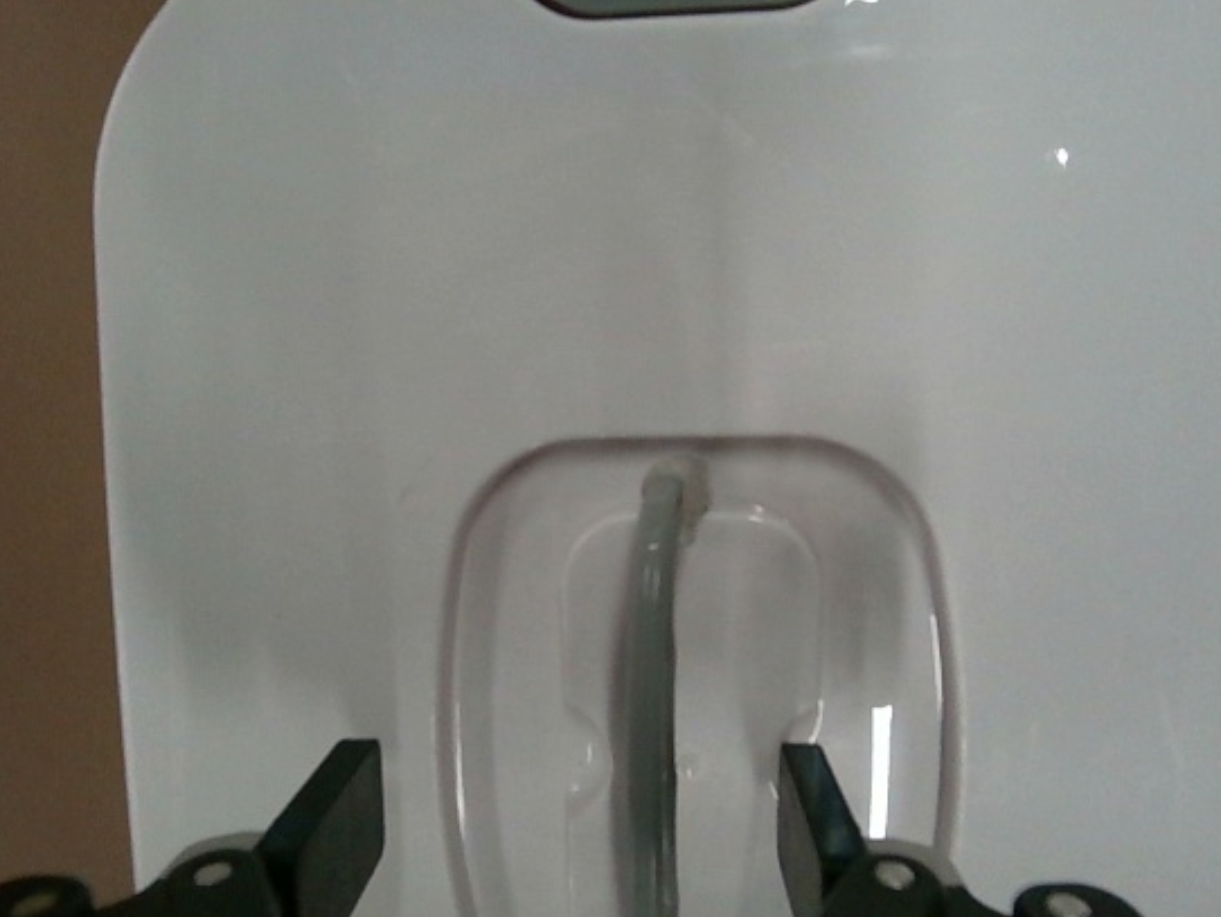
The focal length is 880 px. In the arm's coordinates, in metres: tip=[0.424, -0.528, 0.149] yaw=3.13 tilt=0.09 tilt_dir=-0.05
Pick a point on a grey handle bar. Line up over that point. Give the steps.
Grey handle bar: at (656, 695)
Spot straight below the gripper: (582, 794)
Offset right in the picture ≈ 0.015 m
Offset up in the picture ≈ 0.020 m
Picture right, in the arm's axes = (cos(yaw), sin(yaw)) = (cos(3.13), sin(3.13)) = (-1.000, 0.012)
Picture up, in the arm's axes = (-sin(yaw), cos(yaw)) = (-0.012, -1.000)
Move = offset right × picture right + offset up × picture up = 0.015 × (-1.000, 0.012) + 0.020 × (-0.012, -1.000) = (-0.015, -0.020) m
New position = tip + move = (0.424, -0.528) + (-0.015, -0.020) = (0.409, -0.548) m
Distance to move = √((-0.015)² + (-0.020)²) = 0.025 m
Lined up before moving (within 0.02 m)? 0.025 ≥ 0.02, so no
